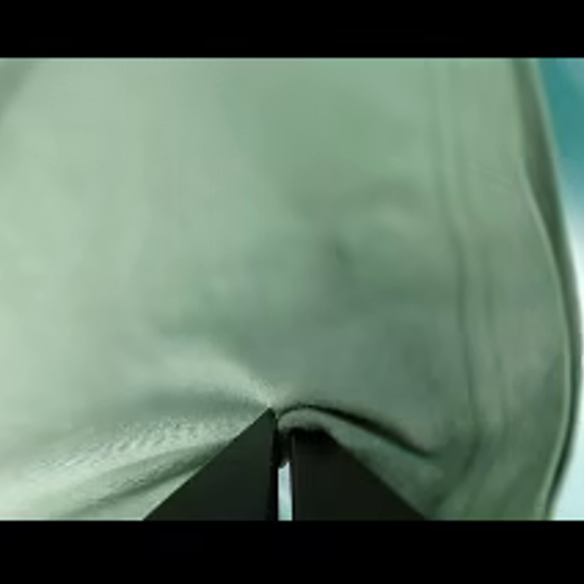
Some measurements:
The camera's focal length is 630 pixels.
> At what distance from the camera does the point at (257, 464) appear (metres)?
0.152
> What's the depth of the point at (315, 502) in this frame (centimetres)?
13.6
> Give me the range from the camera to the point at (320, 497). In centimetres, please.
13.6
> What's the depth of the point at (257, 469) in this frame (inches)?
5.8
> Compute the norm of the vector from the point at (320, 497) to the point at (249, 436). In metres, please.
0.039
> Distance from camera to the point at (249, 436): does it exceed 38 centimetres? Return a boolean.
False
